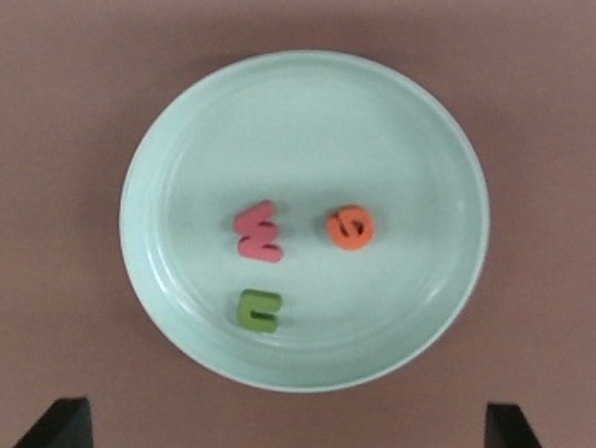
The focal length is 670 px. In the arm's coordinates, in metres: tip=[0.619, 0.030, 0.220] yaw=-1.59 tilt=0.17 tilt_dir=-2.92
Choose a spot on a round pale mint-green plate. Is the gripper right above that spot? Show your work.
Round pale mint-green plate: at (312, 131)
Spot straight below the gripper: (298, 172)
Offset right in the image ≈ 0.008 m
Offset up in the image ≈ 0.023 m
Image right, in the arm's axes = (cos(yaw), sin(yaw)) = (cos(-1.59), sin(-1.59)) = (-0.019, -1.000)
Image up, in the arm's axes = (-sin(yaw), cos(yaw)) = (1.000, -0.019)
Move = offset right × image right + offset up × image up = 0.008 × (-0.019, -1.000) + 0.023 × (1.000, -0.019) = (0.023, -0.008) m
Target = tip + move = (0.619, 0.030) + (0.023, -0.008) = (0.642, 0.022) m
Length of the move = √(0.023² + (-0.008)²) = 0.024 m
Lined up (within 0.02 m)? 0.024 ≥ 0.02, so no
